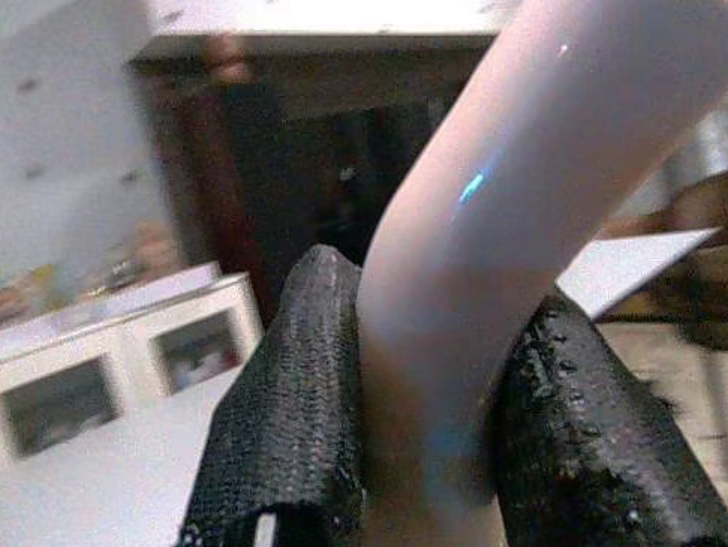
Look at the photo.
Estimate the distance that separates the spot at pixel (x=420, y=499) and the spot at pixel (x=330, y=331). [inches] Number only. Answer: 1.0
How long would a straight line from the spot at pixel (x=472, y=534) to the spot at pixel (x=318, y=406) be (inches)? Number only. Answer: 1.4
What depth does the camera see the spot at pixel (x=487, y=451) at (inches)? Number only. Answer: 3.0
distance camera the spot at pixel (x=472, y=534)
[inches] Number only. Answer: 3.2
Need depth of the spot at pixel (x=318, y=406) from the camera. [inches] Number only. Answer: 2.4
